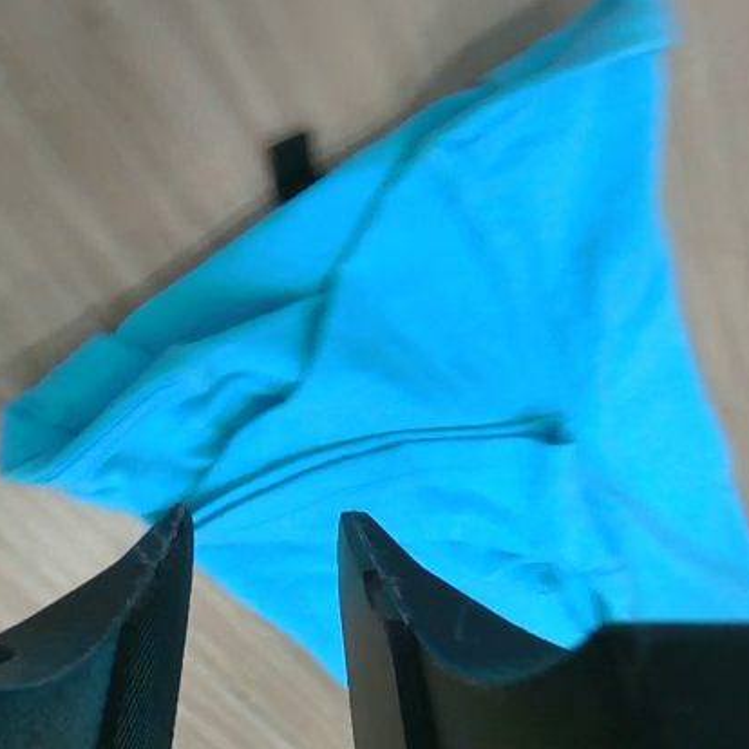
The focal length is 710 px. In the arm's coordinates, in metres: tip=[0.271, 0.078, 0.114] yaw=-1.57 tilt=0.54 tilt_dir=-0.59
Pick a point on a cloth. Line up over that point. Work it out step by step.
Cloth: at (442, 348)
Where the gripper would land: (185, 386)
Error right in the picture ≈ 0.092 m
Error up in the picture ≈ 0.002 m
Picture right, in the arm's axes = (cos(yaw), sin(yaw)) = (cos(-1.57), sin(-1.57)) = (0.001, -1.000)
Picture up, in the arm's axes = (-sin(yaw), cos(yaw)) = (1.000, 0.001)
Move = error right × picture right + error up × picture up = 0.092 × (0.001, -1.000) + 0.002 × (1.000, 0.001) = (0.002, -0.092) m
New position = tip + move = (0.271, 0.078) + (0.002, -0.092) = (0.273, -0.014) m
Distance to move = √(0.002² + (-0.092)²) = 0.092 m
Already lined up (within 0.02 m)? 0.092 ≥ 0.02, so no
